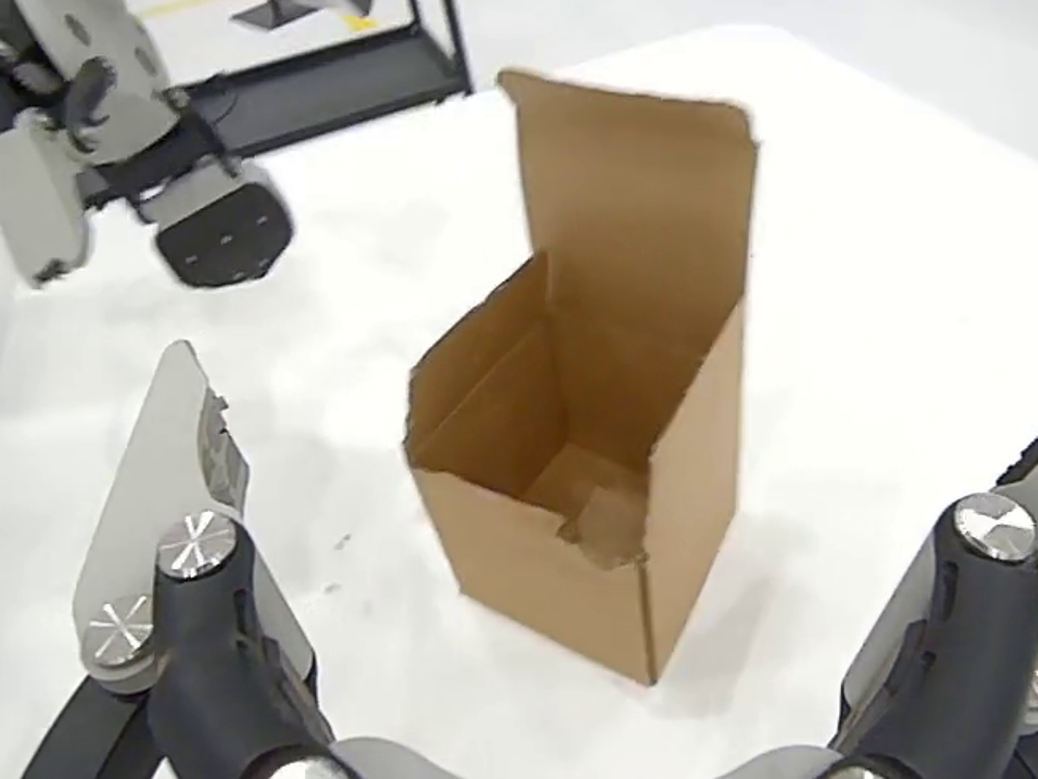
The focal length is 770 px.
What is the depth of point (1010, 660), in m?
0.069
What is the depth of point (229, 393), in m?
0.384
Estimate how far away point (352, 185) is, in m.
0.520
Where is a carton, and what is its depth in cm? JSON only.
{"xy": [584, 471], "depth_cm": 32.2}
